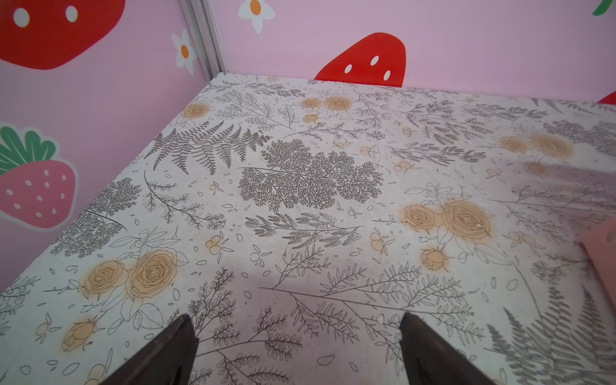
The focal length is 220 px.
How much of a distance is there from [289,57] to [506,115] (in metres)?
0.34

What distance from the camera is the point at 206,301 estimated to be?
161 mm

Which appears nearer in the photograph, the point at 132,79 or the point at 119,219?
the point at 119,219

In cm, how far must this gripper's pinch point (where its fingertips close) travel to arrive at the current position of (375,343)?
7.6

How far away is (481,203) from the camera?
7.89 inches

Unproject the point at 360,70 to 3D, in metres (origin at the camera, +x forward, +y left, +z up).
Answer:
(0.371, -0.103, 0.208)

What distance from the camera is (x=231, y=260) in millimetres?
179

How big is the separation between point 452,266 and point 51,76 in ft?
1.33

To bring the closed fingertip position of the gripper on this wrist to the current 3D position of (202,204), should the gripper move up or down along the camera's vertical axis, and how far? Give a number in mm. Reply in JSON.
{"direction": "up", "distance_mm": 46}

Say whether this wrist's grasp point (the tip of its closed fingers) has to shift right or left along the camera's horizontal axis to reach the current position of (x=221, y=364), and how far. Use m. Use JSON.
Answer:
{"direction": "left", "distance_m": 0.051}

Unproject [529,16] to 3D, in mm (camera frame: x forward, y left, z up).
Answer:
(283, -300, 225)

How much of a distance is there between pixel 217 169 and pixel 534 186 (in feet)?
1.06

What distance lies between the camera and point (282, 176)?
232 millimetres

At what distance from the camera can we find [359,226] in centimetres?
19.2

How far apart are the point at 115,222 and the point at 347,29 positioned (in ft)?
1.28

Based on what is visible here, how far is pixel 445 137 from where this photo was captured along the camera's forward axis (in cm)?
25.8

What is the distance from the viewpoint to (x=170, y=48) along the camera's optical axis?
338 millimetres

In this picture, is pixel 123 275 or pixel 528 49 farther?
pixel 528 49

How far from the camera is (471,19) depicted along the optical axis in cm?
29.7

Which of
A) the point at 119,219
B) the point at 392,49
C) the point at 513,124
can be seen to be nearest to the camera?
the point at 119,219

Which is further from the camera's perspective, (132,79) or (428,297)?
(132,79)

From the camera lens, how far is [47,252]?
193mm

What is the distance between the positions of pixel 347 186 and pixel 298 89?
208mm

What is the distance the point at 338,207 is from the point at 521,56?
1.183 ft

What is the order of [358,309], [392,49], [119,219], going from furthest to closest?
[392,49]
[119,219]
[358,309]

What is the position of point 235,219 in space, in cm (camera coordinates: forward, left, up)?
(20.3, 6.2, -1.8)

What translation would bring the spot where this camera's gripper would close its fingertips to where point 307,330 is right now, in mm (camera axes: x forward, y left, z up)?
(51, -4, -33)
